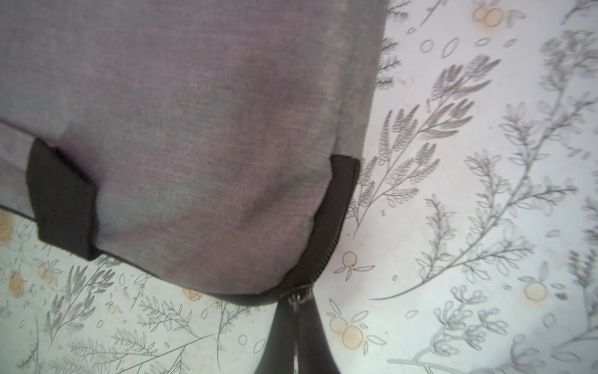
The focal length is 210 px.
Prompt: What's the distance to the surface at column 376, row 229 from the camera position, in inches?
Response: I'd say 4.7 in.

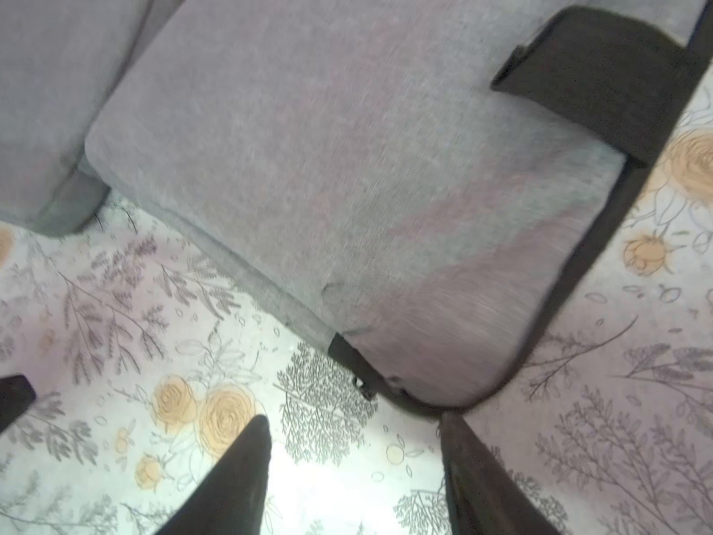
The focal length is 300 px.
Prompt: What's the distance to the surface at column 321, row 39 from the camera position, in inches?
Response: I'd say 7.0 in.

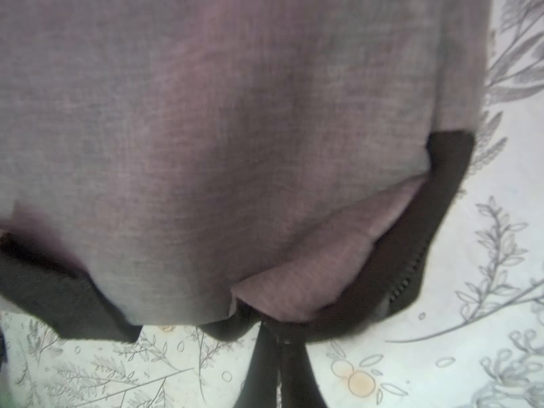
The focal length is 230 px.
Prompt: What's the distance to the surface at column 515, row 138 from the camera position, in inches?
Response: I'd say 2.8 in.

